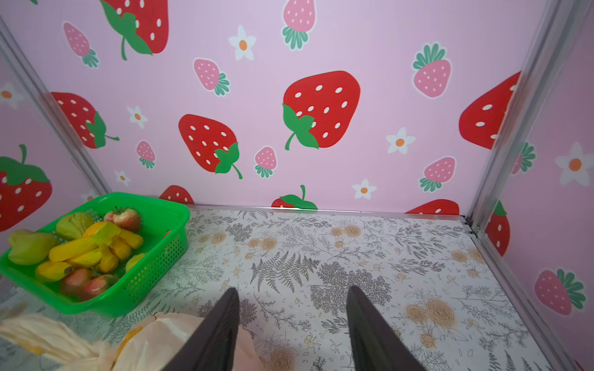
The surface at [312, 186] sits 60.6 centimetres from the camera.
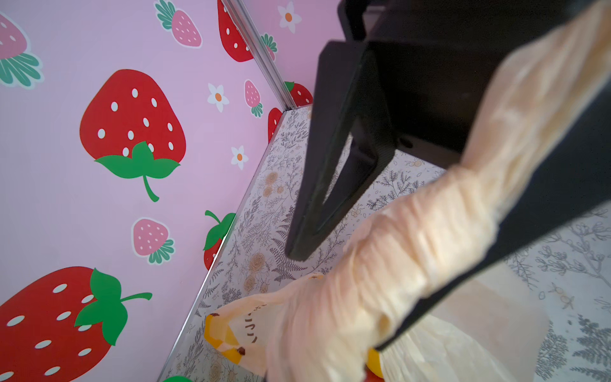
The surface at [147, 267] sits 42.6 centimetres from the camera.
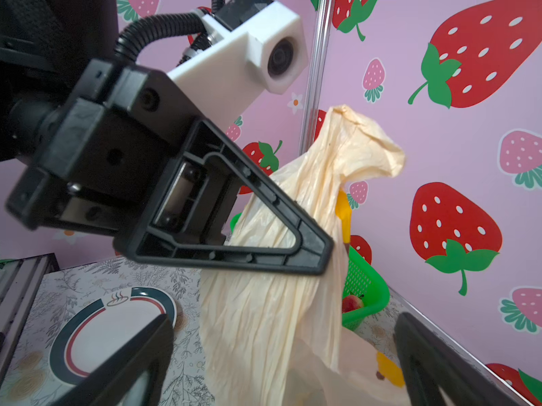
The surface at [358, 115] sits 10.7 centimetres from the camera.
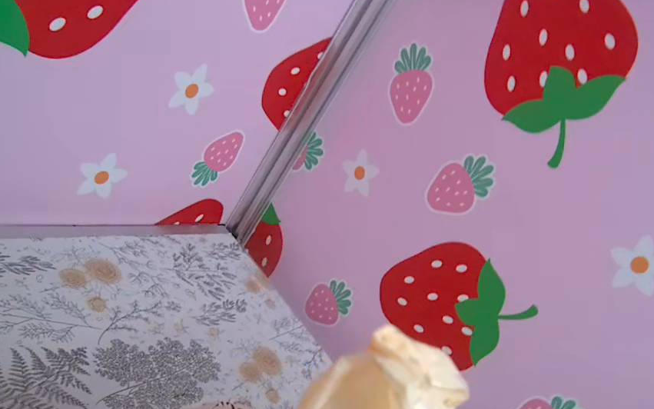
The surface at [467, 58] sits 71.6 centimetres from the camera.
